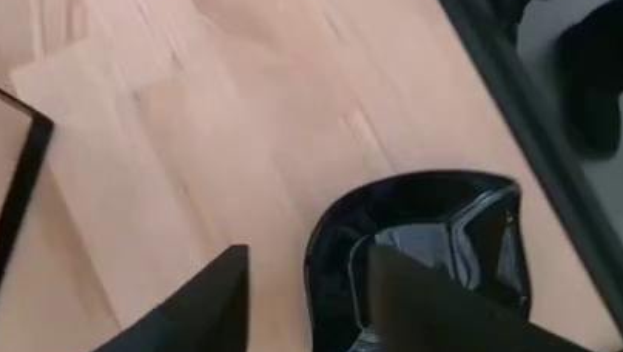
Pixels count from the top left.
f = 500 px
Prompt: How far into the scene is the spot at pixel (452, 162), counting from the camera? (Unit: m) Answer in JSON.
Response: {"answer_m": 0.236}

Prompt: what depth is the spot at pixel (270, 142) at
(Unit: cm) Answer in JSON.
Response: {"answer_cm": 22.9}

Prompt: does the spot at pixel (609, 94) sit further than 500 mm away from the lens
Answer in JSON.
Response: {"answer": false}

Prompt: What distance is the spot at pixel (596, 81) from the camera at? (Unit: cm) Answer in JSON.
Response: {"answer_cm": 25.1}

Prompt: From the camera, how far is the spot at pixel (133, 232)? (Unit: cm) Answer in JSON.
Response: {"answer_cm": 21.8}

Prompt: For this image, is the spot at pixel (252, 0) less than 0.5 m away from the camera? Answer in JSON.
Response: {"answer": true}

